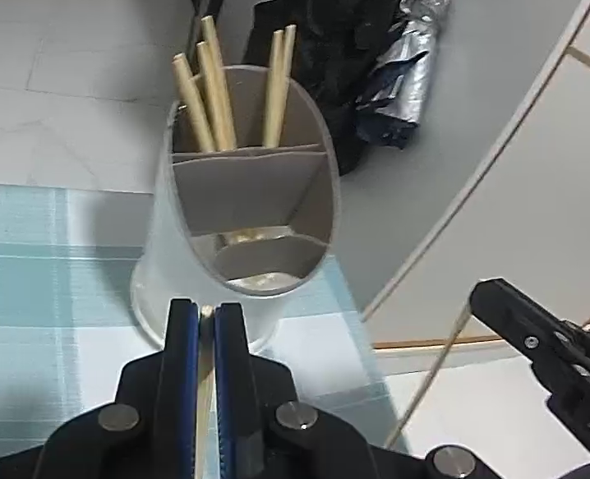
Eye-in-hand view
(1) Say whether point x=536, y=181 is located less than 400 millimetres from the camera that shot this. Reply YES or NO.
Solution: NO
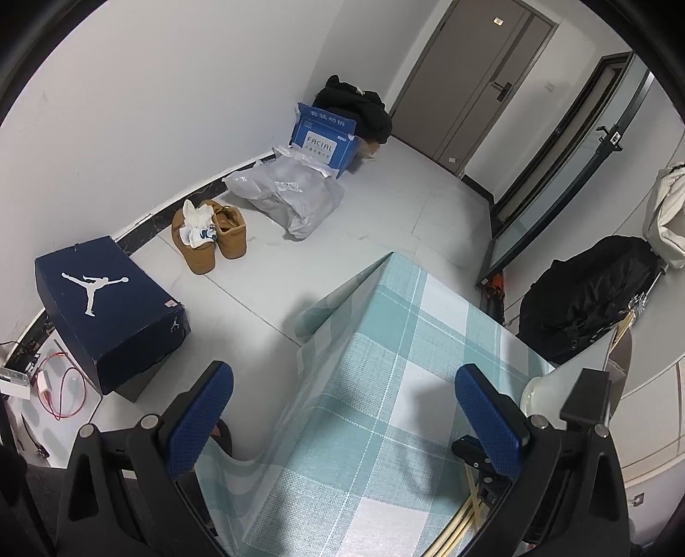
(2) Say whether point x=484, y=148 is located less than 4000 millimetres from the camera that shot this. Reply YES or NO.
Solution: YES
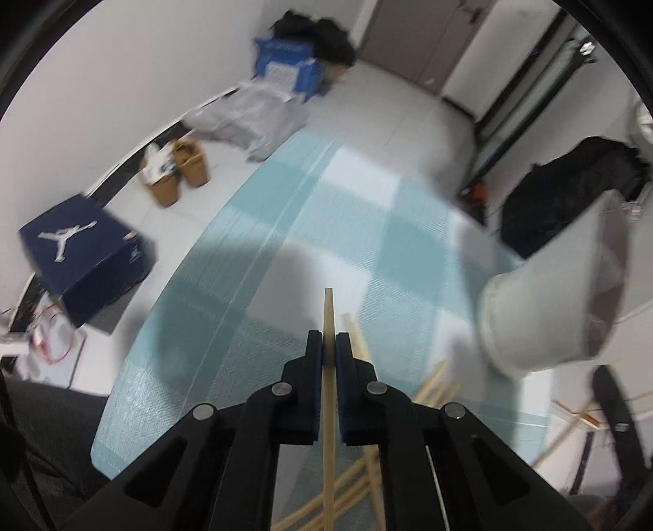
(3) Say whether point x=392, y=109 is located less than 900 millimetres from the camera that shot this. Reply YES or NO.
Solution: NO
